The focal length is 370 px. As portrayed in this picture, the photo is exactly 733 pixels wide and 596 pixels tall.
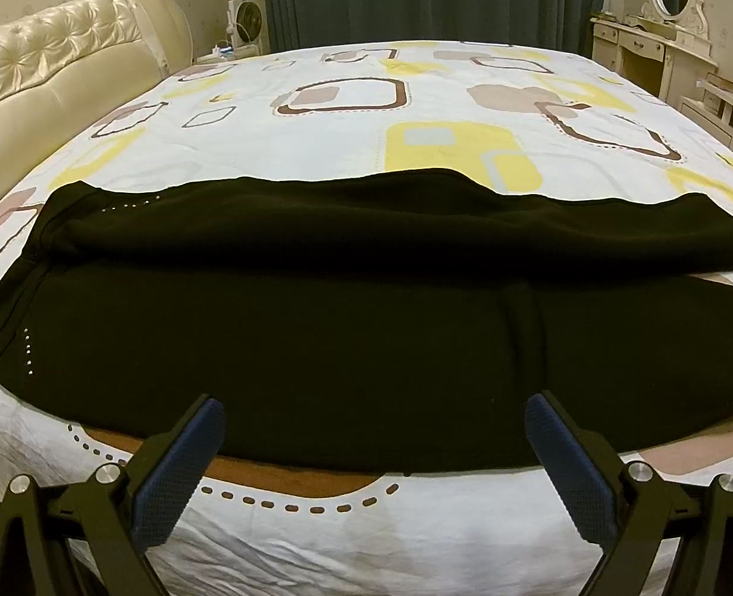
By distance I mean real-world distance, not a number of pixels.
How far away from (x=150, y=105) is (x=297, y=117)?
75.1 centimetres

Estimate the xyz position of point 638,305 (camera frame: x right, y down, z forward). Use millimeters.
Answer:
(199, 6, 214)

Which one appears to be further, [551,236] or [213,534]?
[551,236]

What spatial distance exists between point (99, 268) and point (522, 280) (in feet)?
1.22

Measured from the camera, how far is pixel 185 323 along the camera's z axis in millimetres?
232

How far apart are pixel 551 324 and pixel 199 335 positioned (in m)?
0.23

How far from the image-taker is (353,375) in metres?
0.20

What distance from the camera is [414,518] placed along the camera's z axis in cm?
14.6

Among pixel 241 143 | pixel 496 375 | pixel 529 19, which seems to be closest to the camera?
pixel 496 375

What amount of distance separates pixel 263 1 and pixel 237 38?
0.57 metres

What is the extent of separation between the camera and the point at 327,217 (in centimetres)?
25.4

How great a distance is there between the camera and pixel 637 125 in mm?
492

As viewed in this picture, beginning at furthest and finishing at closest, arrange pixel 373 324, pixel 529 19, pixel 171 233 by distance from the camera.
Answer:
1. pixel 529 19
2. pixel 171 233
3. pixel 373 324

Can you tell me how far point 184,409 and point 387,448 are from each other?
0.12 meters

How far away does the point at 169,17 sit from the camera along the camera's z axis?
1185 millimetres

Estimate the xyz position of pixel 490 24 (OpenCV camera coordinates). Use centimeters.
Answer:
(94.2, -209.9, 212.0)

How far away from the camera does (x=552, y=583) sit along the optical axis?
112 mm

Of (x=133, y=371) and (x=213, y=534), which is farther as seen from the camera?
(x=133, y=371)

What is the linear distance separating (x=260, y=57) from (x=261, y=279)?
1548 mm

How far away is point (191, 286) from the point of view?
256 mm

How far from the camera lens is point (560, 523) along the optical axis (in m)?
0.13

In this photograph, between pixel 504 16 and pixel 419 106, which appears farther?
pixel 504 16

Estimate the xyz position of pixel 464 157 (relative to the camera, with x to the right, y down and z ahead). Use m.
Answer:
(0.113, -0.163, 0.392)
